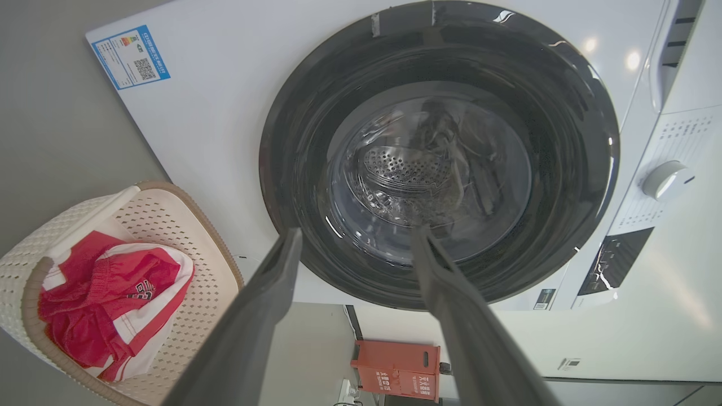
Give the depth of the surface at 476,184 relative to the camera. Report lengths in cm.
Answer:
approx. 43.1 centimetres
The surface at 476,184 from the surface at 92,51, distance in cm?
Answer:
approx. 63.5 centimetres
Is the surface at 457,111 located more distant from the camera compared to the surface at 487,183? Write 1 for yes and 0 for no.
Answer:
0
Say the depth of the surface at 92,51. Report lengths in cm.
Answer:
approx. 41.1 centimetres
